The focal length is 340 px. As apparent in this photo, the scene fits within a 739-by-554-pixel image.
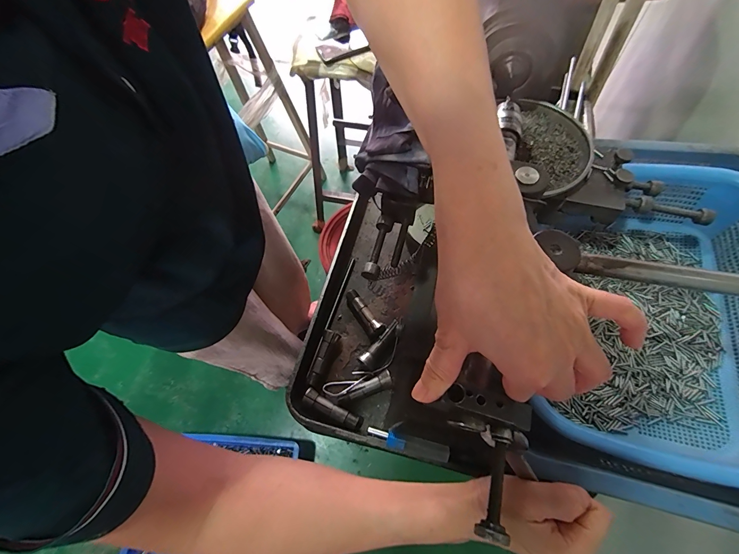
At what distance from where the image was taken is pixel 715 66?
1016 mm

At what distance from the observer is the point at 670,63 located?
1129 mm

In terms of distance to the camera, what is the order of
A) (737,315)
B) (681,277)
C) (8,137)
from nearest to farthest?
(8,137)
(681,277)
(737,315)

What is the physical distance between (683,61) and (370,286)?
1.357m

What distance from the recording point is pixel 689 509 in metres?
0.266

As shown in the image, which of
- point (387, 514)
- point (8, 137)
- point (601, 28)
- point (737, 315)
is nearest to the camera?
point (8, 137)

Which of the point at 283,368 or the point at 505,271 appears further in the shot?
the point at 283,368

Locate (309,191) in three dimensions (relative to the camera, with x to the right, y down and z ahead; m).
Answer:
(-0.265, -0.376, 1.487)

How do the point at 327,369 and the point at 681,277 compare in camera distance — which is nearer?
the point at 681,277

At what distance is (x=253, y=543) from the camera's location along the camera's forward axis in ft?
0.789

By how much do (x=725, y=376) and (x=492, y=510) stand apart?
1.182 feet

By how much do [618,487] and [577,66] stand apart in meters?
0.746

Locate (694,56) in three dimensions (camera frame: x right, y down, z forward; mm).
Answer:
(1011, -687, 1057)

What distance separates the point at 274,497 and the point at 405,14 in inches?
12.50

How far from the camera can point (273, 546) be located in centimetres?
24.3

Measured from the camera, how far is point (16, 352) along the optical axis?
15.7cm

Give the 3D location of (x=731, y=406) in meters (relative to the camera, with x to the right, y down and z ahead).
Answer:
(0.380, 0.136, 0.356)

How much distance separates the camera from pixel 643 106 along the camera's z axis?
126.7 cm

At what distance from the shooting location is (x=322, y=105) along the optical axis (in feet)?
3.398

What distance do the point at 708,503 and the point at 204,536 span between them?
0.380 metres

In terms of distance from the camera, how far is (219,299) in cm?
44.8

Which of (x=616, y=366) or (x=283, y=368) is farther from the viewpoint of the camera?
(x=283, y=368)

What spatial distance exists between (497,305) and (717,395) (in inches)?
15.65
